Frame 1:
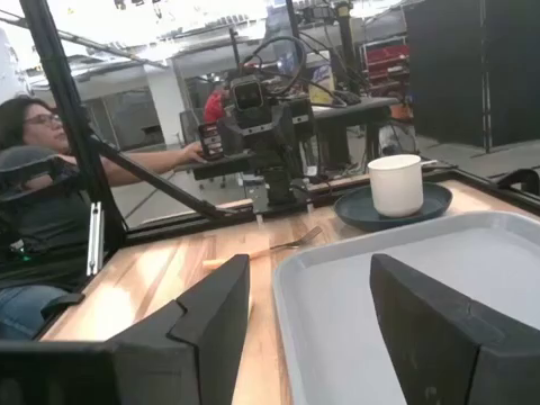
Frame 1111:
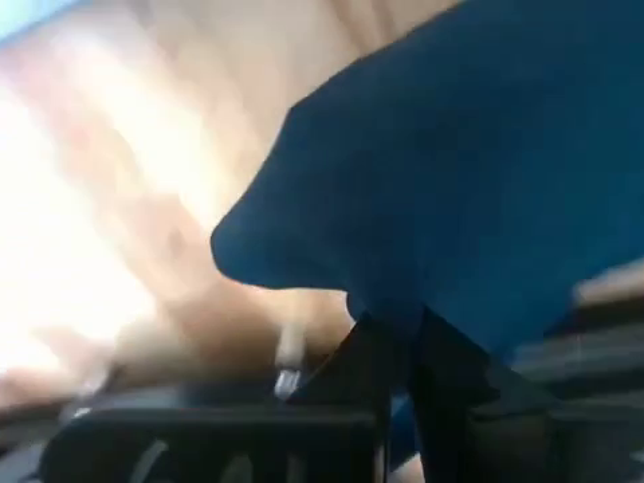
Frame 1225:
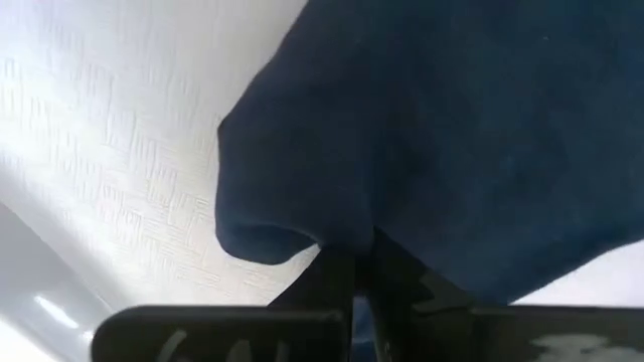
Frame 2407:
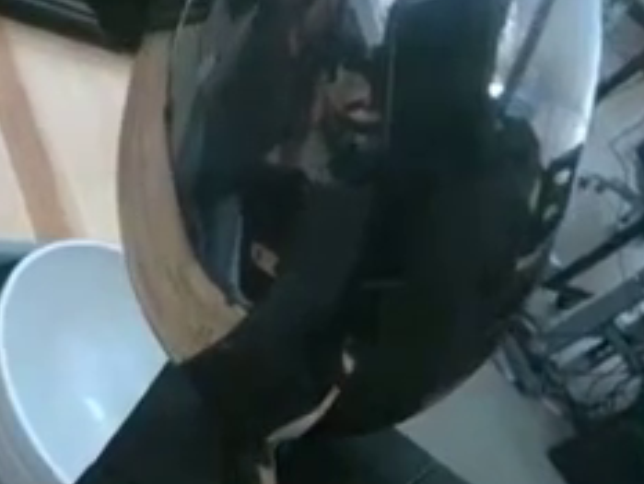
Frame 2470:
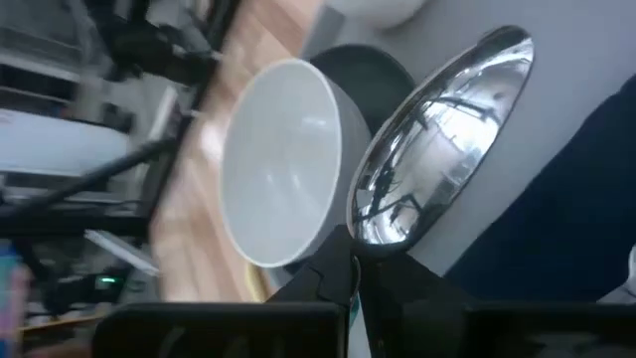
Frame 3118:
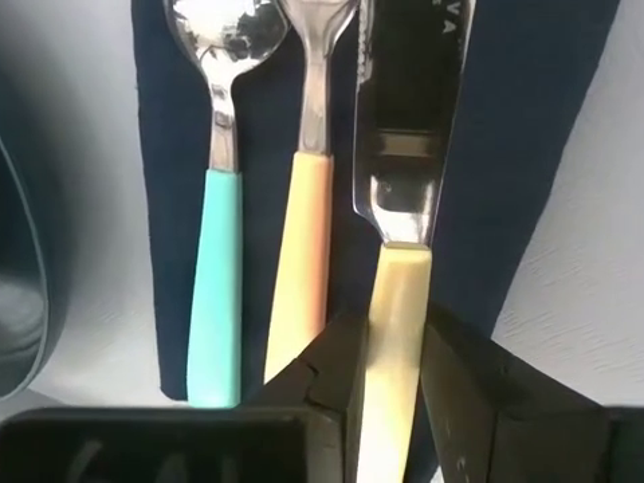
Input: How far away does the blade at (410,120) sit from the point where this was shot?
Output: About 0.3 feet.
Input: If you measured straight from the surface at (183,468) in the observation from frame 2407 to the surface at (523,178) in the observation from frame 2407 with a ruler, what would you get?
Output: About 0.1 feet.
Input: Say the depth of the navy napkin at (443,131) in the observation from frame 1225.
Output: About 0.3 feet.
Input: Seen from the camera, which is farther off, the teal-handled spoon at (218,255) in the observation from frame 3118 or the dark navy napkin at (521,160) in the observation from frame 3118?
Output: The teal-handled spoon.
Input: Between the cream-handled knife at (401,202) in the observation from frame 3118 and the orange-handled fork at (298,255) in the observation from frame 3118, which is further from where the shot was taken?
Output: The orange-handled fork.
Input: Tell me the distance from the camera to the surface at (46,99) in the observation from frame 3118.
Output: About 0.5 feet.
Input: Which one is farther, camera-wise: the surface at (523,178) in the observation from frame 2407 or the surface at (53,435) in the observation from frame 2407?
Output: The surface at (53,435) in the observation from frame 2407.
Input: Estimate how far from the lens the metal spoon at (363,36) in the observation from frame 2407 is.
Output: About 0.2 feet.
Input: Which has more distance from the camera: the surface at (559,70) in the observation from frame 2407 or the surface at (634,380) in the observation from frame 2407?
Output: The surface at (634,380) in the observation from frame 2407.
